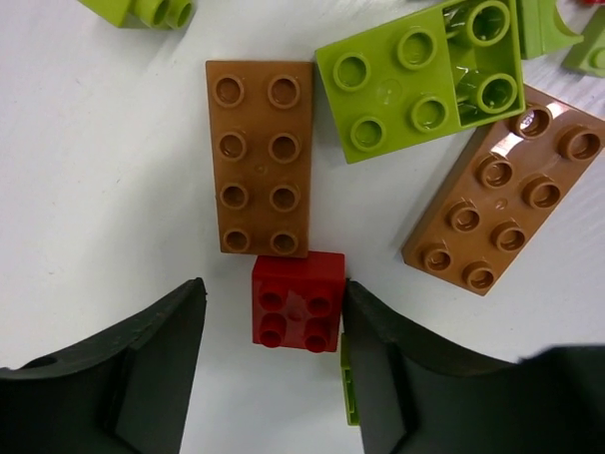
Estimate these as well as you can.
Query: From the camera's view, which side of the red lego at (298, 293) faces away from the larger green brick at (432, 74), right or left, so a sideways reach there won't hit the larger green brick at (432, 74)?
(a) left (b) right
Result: a
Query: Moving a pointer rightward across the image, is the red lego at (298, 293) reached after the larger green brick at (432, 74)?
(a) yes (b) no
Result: b
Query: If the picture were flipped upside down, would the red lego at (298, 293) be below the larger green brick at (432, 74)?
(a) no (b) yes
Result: a
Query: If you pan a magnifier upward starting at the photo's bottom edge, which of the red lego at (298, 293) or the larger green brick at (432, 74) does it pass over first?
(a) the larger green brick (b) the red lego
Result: b
